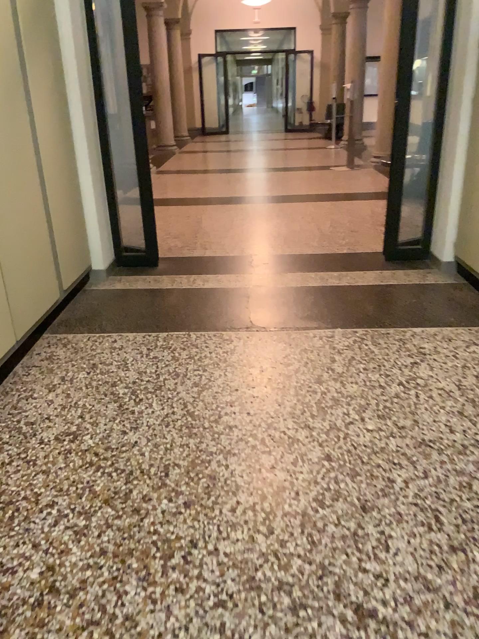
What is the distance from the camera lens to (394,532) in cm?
166

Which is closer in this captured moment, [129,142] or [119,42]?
[119,42]

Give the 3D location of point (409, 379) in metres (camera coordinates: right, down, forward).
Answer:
(0.80, 0.32, 2.51)

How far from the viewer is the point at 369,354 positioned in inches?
108

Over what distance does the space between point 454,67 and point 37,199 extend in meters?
2.74

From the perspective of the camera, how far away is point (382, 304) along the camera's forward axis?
333 cm

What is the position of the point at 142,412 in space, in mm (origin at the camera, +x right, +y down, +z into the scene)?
(-419, 432, 2320)

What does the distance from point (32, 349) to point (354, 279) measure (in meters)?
2.17

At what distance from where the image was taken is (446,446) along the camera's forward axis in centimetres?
204

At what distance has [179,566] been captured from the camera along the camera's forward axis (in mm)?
1562

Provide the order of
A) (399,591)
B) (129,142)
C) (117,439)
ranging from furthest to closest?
(129,142) → (117,439) → (399,591)

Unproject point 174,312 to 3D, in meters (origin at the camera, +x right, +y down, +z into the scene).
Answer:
(-0.40, 0.00, 3.33)

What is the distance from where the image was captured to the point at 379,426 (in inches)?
85.4

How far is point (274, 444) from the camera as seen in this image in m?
2.09

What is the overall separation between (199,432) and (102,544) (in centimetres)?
64

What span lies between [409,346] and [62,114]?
8.19ft

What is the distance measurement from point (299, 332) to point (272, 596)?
1707 mm

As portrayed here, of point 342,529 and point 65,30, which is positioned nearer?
point 342,529

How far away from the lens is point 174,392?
97.1 inches

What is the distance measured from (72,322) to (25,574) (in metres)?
1.85

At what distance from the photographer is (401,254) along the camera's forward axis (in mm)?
4137

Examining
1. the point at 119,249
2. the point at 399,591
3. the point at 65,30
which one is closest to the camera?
the point at 399,591

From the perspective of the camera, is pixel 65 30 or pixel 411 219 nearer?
pixel 65 30
